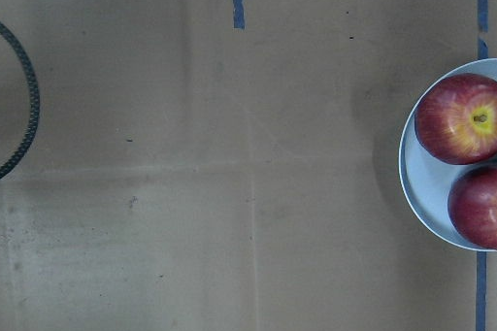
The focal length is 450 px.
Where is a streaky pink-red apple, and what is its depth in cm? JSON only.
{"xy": [464, 118], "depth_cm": 37.2}
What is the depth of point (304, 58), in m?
0.436
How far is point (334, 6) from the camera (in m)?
0.430
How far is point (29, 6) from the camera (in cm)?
43.1
